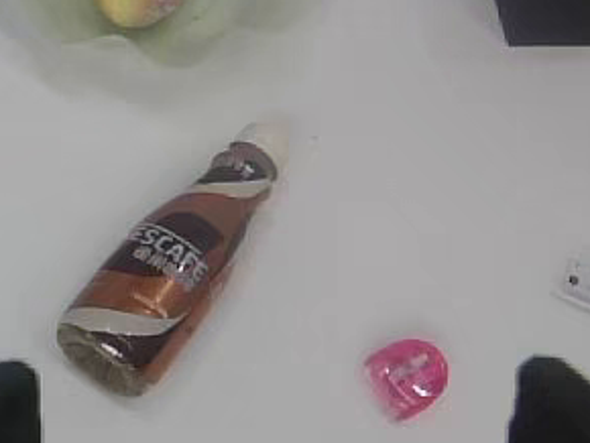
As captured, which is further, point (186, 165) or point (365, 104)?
point (365, 104)

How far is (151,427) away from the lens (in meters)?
0.513

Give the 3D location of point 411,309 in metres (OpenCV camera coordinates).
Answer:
(0.066, 0.050, 0.570)

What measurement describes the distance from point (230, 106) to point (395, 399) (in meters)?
0.203

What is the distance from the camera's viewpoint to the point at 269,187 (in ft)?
1.814

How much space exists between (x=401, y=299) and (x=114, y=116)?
20.0 cm

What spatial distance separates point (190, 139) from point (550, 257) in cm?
22.5

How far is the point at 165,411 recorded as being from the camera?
51.8 centimetres

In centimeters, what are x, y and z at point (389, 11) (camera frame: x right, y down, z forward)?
(6.3, -14.1, 66.6)

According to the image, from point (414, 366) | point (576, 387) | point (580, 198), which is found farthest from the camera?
point (580, 198)

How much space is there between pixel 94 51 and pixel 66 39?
0.020 meters

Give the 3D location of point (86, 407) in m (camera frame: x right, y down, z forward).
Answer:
(-0.106, 0.094, 0.511)

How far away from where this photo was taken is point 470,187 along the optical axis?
2.015ft

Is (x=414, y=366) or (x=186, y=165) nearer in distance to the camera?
(x=414, y=366)

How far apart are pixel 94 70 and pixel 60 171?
0.242 ft

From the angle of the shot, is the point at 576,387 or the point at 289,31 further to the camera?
the point at 289,31

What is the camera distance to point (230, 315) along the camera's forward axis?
54.8 cm

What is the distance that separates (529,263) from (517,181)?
0.180 ft

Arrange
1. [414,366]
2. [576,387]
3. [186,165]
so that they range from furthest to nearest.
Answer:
[186,165], [414,366], [576,387]

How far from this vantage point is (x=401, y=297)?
22.51 inches

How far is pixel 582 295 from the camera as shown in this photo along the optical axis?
591 millimetres

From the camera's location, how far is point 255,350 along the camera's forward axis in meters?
0.541

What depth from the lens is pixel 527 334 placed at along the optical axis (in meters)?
0.577
